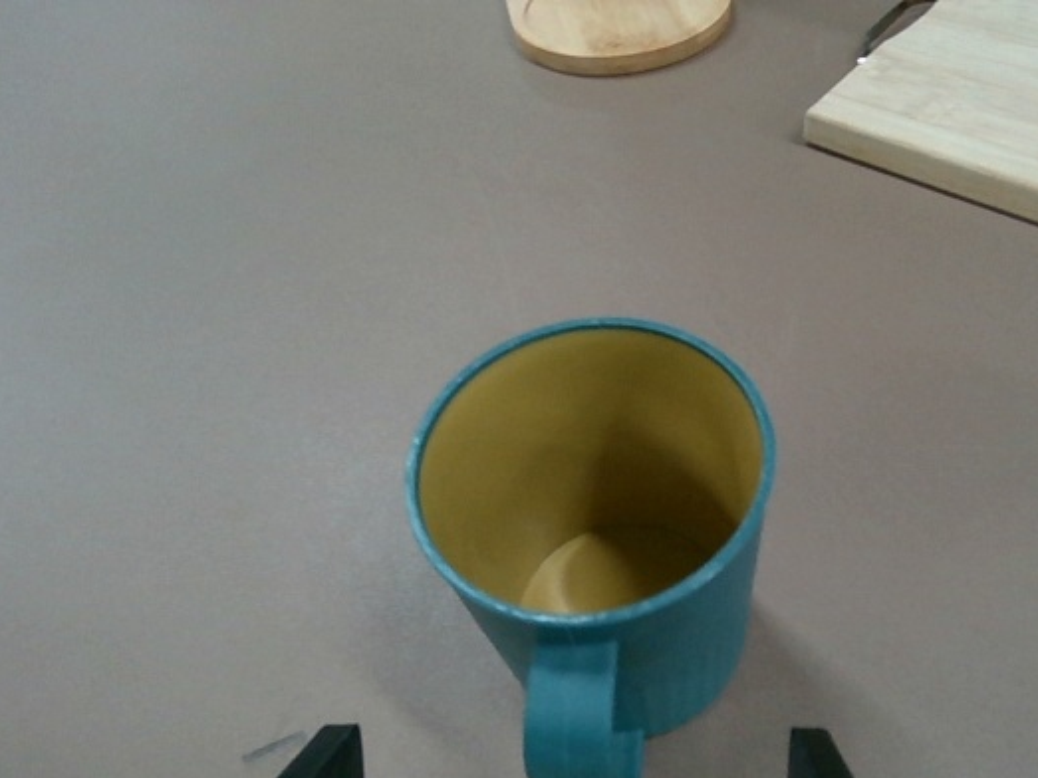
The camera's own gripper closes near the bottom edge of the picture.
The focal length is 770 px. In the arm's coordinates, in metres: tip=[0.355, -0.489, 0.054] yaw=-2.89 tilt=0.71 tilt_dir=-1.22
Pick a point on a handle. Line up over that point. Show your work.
Handle: at (588, 763)
Spot straight below the gripper: (575, 775)
Offset right in the picture ~ 0.005 m
Offset up in the picture ~ -0.001 m
Picture right, in the arm's axes = (cos(yaw), sin(yaw)) = (cos(-2.89), sin(-2.89)) = (-0.969, -0.249)
Picture up, in the arm's axes = (-sin(yaw), cos(yaw)) = (0.249, -0.969)
Move = offset right * picture right + offset up * picture up = 0.005 * (-0.969, -0.249) + (-0.001) * (0.249, -0.969) = (-0.005, 0.000) m
New position = tip + move = (0.355, -0.489) + (-0.005, 0.000) = (0.350, -0.489) m
Length of the move = sqrt((-0.005)**2 + 0.000**2) = 0.005 m
Lined up before moving (within 0.02 m)? 0.005 < 0.02, so yes
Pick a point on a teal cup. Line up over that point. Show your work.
Teal cup: at (588, 471)
Spot straight below the gripper: (575, 775)
Offset right in the picture ~ -0.002 m
Offset up in the picture ~ 0.098 m
Picture right, in the arm's axes = (cos(yaw), sin(yaw)) = (cos(-2.89), sin(-2.89)) = (-0.969, -0.249)
Picture up, in the arm's axes = (-sin(yaw), cos(yaw)) = (0.249, -0.969)
Move = offset right * picture right + offset up * picture up = -0.002 * (-0.969, -0.249) + 0.098 * (0.249, -0.969) = (0.026, -0.094) m
New position = tip + move = (0.355, -0.489) + (0.026, -0.094) = (0.381, -0.583) m
Length of the move = sqrt(0.026**2 + (-0.094)**2) = 0.098 m
Lined up before moving (within 0.02 m)? 0.098 >= 0.02, so no
